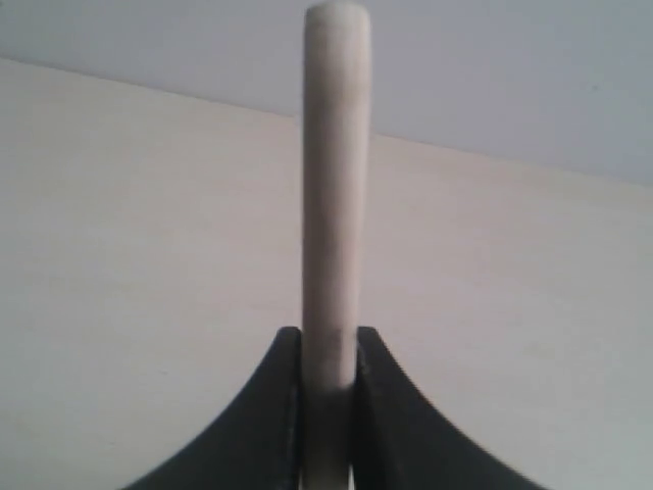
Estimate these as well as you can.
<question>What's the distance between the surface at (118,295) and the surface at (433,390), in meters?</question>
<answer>0.175 meters</answer>
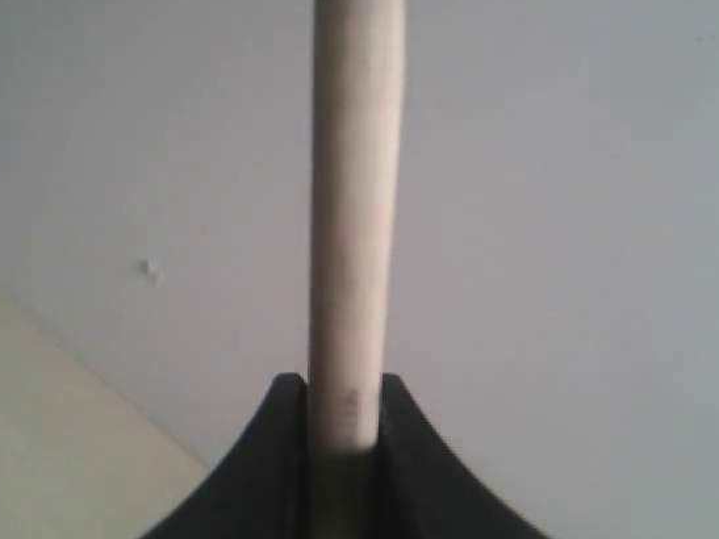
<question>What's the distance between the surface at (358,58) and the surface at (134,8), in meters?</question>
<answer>0.621 meters</answer>
